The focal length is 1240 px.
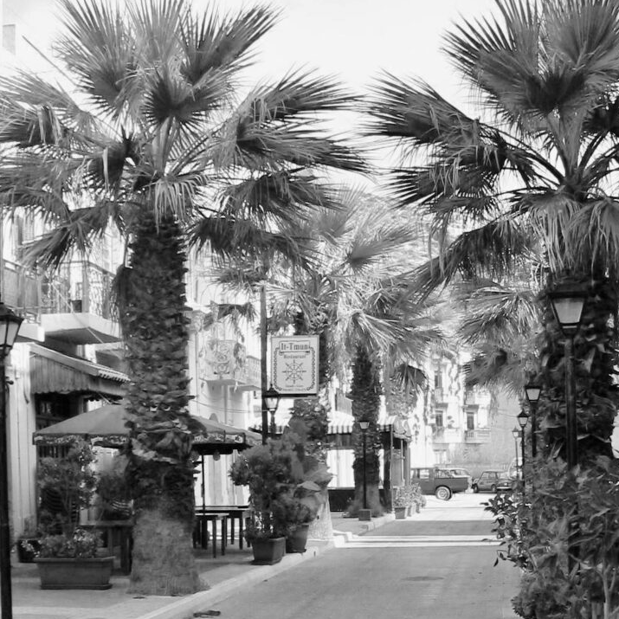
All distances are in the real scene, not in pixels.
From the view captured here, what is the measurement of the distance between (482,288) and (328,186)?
12.9 metres

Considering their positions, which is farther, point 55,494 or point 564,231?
point 55,494

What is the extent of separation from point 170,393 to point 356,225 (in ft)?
41.4

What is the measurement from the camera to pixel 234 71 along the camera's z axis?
49.4 feet

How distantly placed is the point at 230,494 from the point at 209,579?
22177 mm

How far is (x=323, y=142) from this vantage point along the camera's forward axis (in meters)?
15.1

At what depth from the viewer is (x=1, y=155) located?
51.5 ft

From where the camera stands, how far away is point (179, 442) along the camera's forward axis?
608 inches

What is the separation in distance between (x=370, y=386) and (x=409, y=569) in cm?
1599

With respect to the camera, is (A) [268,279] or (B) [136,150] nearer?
(B) [136,150]

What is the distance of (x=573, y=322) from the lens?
10881mm

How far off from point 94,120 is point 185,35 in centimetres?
154

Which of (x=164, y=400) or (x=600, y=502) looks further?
(x=164, y=400)

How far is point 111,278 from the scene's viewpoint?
24.9 meters

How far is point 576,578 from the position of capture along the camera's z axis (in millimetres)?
7549

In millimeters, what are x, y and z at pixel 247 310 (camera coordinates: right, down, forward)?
(-1525, 21, 30268)

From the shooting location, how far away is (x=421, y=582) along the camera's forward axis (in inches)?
724

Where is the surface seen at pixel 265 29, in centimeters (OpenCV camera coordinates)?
(-54, -344, 1513)

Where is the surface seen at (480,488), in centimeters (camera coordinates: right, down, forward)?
(905, 946, 6507)

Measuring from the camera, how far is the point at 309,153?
15072 mm

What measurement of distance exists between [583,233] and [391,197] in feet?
8.09

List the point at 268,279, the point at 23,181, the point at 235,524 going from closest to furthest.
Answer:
the point at 23,181, the point at 268,279, the point at 235,524

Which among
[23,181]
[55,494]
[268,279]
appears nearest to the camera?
[23,181]
